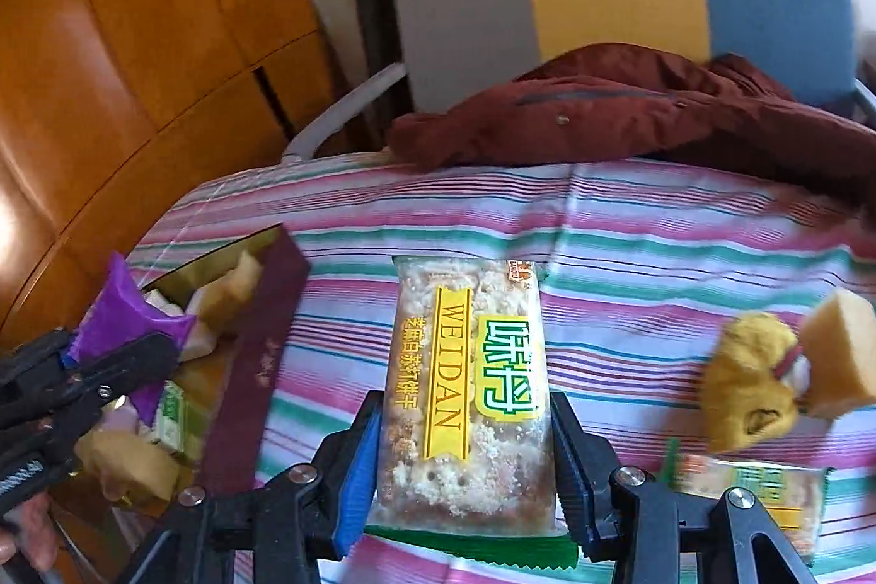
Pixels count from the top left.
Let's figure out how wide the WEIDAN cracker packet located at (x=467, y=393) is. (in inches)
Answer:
1.8 inches.
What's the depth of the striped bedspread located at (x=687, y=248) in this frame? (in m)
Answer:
0.256 metres.
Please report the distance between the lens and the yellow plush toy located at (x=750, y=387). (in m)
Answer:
0.150 metres.
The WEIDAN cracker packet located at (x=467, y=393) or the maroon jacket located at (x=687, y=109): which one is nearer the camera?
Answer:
The WEIDAN cracker packet.
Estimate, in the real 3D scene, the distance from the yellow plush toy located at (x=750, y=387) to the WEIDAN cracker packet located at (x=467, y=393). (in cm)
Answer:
14.8 centimetres.
